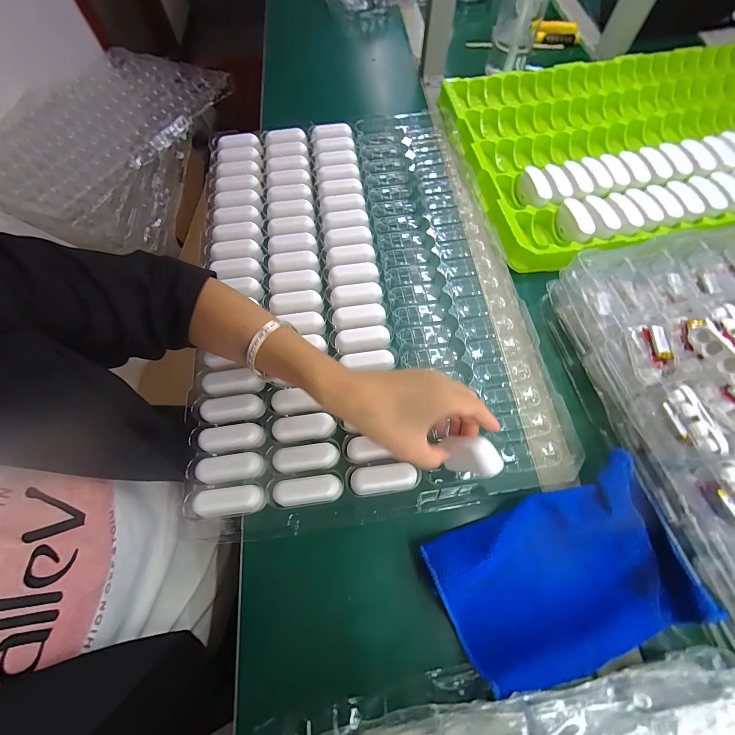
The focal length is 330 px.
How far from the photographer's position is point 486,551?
282 millimetres

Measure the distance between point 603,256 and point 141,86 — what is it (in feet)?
3.867

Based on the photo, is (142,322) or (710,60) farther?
(710,60)

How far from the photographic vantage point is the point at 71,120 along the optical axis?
2.660ft

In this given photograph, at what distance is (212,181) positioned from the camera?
1.582ft

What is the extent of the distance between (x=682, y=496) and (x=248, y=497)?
15.73 inches

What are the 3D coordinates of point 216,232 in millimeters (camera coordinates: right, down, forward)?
(-202, -181, 441)

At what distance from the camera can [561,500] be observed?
298mm

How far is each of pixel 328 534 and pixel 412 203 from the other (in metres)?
0.448

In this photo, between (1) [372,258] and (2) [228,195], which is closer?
(1) [372,258]

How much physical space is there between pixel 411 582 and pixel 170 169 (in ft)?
3.631

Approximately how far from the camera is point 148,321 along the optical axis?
0.945 ft

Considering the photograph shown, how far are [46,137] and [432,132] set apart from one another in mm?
937

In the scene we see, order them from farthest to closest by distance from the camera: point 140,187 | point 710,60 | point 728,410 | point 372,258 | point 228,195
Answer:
point 140,187
point 710,60
point 228,195
point 372,258
point 728,410

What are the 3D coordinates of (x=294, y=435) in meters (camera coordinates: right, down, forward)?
(-0.074, 0.069, 0.336)

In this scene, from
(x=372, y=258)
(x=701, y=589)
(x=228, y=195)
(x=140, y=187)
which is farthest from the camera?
(x=140, y=187)

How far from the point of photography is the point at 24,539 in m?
0.184

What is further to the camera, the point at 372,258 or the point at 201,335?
the point at 372,258

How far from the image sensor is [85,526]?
21.9 cm

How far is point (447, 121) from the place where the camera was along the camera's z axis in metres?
0.532

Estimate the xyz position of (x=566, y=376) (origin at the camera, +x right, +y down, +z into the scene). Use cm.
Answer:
(24.5, 1.0, 40.3)

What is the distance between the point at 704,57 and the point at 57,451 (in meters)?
1.065

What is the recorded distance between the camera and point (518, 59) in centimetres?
63.4
